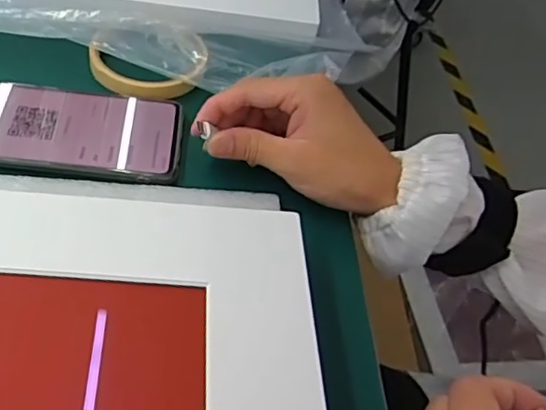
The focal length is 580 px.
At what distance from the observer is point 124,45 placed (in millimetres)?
393

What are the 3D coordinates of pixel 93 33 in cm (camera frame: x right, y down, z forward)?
(-12.7, -12.1, 39.2)

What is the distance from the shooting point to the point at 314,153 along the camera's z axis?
33.1cm

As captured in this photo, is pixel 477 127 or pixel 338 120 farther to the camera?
pixel 477 127

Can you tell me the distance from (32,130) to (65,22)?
91 millimetres

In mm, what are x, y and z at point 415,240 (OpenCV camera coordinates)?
(76, 19, 333)

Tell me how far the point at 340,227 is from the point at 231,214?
75 millimetres

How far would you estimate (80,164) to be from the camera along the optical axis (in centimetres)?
33.4

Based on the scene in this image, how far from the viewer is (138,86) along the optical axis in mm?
387

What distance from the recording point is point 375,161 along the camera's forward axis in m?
0.339

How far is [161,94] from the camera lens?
1.276 ft

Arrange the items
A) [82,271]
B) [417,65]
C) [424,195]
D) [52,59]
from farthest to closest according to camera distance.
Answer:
[417,65] > [52,59] > [424,195] > [82,271]

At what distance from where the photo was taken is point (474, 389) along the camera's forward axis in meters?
0.246

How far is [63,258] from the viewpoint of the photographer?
0.267 metres

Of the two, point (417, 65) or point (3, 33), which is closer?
point (3, 33)

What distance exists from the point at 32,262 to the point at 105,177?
8.6 centimetres

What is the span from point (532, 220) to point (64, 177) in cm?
27.3

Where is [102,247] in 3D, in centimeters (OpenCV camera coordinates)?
(-8.3, 2.1, 27.5)

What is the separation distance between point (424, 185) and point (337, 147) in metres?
0.051

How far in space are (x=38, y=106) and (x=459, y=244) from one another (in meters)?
0.271

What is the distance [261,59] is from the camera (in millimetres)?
434

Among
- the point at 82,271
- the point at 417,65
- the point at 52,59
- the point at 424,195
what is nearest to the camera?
the point at 82,271

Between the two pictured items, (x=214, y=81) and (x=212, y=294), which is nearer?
(x=212, y=294)
